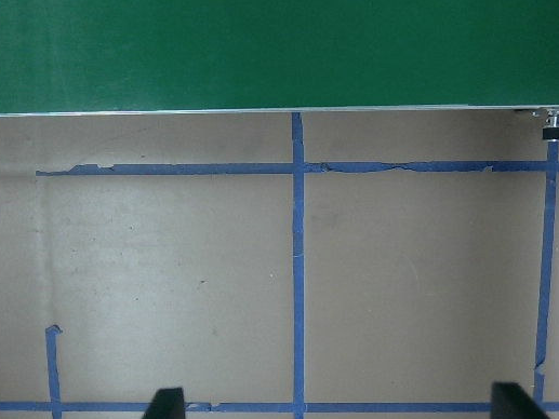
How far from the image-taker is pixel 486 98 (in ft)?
1.269

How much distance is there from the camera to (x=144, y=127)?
1.585 ft

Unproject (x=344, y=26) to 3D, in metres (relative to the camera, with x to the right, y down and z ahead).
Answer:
(0.051, -0.143, 0.389)

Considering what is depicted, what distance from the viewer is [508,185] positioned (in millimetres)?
471

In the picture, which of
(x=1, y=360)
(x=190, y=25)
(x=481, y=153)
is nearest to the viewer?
(x=190, y=25)

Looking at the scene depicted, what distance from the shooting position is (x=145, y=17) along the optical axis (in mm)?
397

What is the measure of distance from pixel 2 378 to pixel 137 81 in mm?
346

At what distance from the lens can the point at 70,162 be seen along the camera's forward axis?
1.611 feet

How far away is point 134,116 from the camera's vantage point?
0.482 meters

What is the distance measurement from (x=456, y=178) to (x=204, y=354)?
11.97 inches

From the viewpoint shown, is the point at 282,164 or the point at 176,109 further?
the point at 282,164

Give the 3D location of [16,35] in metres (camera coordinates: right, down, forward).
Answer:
(-0.208, -0.138, 0.404)

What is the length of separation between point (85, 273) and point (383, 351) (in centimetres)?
30.6

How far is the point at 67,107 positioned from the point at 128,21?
0.276 feet

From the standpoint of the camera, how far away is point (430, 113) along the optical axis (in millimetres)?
467

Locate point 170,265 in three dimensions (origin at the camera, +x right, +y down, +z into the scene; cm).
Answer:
(-10.8, 5.5, 49.8)

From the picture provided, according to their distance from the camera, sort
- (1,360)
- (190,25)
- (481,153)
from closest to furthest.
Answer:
1. (190,25)
2. (481,153)
3. (1,360)

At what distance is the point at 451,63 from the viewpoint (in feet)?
1.267

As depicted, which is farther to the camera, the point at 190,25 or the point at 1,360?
the point at 1,360

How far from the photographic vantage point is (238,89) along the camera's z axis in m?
0.398

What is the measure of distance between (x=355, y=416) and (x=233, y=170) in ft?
0.916

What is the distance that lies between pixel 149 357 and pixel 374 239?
0.841 feet

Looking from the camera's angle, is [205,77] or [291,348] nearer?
[205,77]
